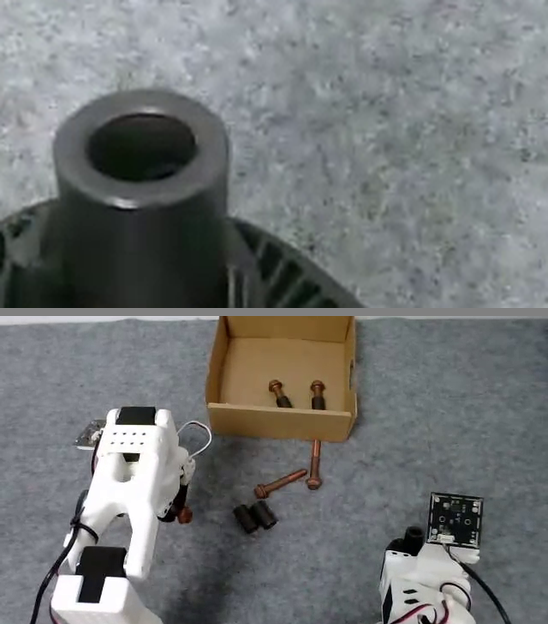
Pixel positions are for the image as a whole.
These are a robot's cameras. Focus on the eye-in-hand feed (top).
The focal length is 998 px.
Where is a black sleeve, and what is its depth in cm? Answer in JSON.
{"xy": [143, 229], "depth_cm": 11.1}
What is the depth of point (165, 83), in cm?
24.1
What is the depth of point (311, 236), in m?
0.231
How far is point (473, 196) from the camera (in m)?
0.237
